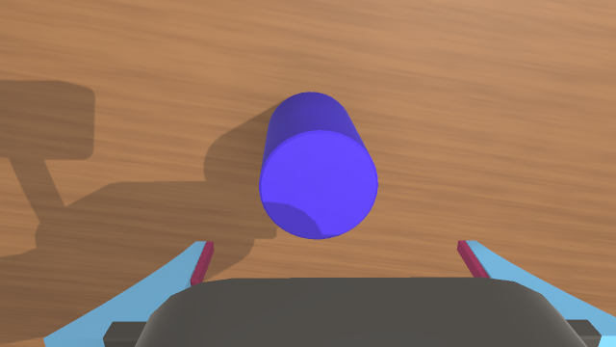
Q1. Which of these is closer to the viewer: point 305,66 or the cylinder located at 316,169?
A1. The cylinder located at 316,169

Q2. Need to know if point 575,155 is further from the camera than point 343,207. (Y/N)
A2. Y

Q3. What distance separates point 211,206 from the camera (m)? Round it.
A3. ~0.26m

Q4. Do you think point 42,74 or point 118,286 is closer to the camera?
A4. Point 42,74

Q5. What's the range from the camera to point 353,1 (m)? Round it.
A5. ~0.22m

